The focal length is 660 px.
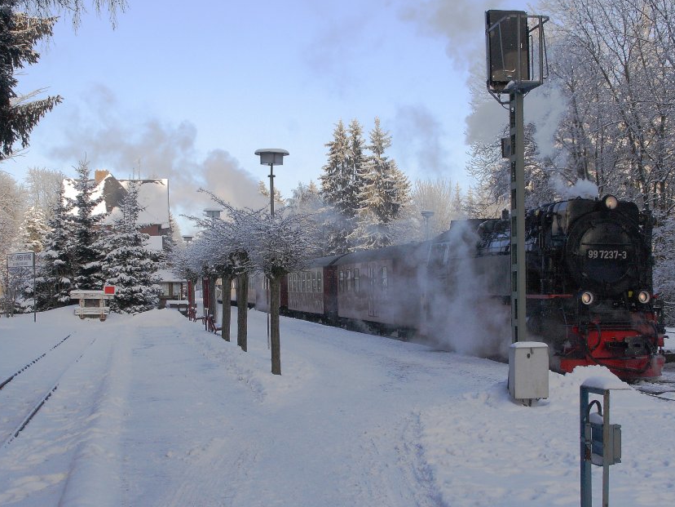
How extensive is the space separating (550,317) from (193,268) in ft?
55.2

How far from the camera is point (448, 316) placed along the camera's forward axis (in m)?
16.6

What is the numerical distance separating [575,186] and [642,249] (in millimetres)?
1700

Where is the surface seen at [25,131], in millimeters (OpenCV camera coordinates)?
(-5060, -1970, 10741)

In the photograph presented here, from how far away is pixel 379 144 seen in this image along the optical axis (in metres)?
50.2

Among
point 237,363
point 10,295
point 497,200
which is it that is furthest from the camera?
point 10,295

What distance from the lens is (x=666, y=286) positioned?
884 inches

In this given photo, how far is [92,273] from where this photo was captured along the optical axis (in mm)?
42743

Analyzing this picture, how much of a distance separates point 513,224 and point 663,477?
179 inches

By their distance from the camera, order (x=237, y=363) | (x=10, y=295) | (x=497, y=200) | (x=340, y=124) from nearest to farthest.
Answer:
(x=237, y=363) < (x=497, y=200) < (x=10, y=295) < (x=340, y=124)

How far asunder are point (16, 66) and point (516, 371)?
8627mm

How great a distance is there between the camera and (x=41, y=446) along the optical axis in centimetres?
767

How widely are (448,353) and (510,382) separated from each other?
26.3ft

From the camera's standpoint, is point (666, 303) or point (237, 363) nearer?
point (237, 363)

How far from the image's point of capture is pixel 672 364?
44.4 feet

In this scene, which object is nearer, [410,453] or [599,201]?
[410,453]

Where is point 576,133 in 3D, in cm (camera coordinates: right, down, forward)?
(948, -474, 2607)

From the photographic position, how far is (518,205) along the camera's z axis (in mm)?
8964

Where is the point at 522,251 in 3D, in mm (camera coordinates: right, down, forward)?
(2493, -32, 8869)

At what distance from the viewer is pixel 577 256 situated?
38.1ft

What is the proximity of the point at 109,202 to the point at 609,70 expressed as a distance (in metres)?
54.9

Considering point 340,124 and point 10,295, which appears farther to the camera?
point 340,124

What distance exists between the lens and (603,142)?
25.3 m
